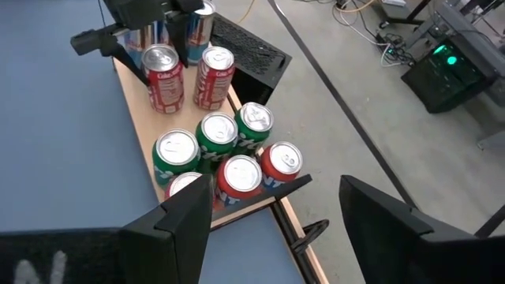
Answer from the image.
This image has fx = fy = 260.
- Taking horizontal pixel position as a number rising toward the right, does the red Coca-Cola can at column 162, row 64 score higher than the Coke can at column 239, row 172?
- No
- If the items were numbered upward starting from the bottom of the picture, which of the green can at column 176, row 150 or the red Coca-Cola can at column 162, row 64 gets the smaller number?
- The green can
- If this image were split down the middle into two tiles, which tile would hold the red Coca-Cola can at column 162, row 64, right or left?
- Left
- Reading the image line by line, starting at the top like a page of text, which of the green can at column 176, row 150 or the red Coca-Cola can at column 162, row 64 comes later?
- The green can
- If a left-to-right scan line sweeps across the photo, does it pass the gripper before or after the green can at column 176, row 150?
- After
